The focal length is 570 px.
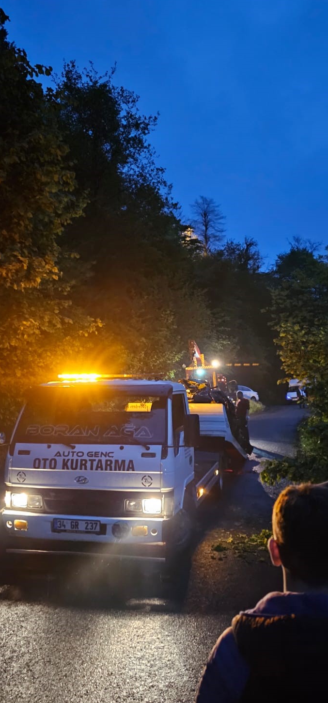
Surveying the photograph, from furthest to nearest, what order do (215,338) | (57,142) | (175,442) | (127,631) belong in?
(215,338), (57,142), (175,442), (127,631)

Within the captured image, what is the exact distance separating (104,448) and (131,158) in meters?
18.3

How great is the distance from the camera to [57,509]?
6.17m

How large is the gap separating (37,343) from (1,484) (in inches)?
174

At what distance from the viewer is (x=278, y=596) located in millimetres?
1582

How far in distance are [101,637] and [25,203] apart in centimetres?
565

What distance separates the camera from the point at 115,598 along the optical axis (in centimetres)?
556

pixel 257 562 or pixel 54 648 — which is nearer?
pixel 54 648

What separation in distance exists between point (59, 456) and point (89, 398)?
0.89 meters

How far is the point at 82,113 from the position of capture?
2133 cm

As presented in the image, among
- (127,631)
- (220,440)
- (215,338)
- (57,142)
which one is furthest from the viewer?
(215,338)

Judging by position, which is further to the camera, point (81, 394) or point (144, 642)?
point (81, 394)

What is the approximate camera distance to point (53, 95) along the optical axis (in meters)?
8.63

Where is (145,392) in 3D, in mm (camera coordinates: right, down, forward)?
(-222, 482, 6717)

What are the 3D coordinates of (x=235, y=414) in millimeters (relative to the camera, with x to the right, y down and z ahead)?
(1831, 1617, 14599)

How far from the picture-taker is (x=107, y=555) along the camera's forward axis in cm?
593

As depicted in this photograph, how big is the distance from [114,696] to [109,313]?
16.2m

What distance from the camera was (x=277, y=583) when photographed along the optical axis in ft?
19.6

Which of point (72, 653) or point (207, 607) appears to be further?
point (207, 607)

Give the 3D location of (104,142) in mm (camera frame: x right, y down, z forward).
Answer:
(-2193, -7749, 21446)

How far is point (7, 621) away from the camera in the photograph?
4.99 metres

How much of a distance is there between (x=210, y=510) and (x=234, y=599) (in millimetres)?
4459

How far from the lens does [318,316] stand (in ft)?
42.9
